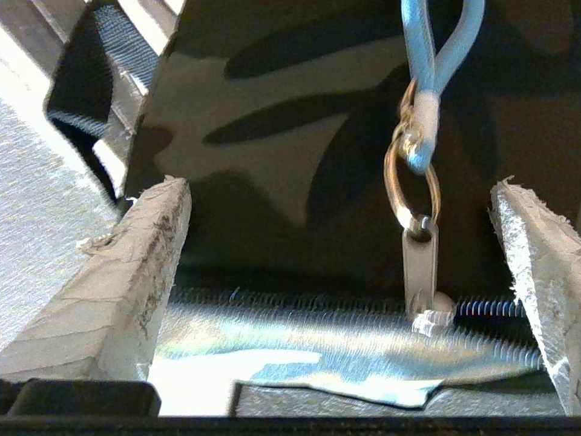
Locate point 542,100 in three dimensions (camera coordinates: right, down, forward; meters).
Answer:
(0.100, -0.047, 0.148)

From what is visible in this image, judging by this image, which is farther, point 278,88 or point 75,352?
point 278,88

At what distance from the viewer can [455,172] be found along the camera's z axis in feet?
0.448

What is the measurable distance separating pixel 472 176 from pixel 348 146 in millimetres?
46

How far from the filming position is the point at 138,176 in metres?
0.155

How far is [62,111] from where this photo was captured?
183 mm

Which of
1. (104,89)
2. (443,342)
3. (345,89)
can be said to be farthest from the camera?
(104,89)

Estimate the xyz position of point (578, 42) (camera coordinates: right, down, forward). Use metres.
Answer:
(0.124, -0.076, 0.160)

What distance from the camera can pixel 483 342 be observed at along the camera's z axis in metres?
0.109

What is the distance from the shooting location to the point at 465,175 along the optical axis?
0.445ft

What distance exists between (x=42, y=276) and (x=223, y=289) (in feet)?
0.609

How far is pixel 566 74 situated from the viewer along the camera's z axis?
0.503 feet

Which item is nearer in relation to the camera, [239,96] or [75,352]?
[75,352]

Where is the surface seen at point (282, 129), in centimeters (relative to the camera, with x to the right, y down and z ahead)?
(-0.3, -3.4, 15.2)

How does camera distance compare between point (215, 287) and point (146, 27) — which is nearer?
point (215, 287)

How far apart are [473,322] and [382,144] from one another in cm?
6.8

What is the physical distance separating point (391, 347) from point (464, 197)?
57 millimetres

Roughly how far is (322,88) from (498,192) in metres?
0.079

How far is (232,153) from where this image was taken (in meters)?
0.151

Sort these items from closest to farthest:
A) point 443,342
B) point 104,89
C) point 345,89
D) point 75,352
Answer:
point 75,352
point 443,342
point 345,89
point 104,89

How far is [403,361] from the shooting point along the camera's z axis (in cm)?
11.6

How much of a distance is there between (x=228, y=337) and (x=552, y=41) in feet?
0.583

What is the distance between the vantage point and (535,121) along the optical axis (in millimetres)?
144
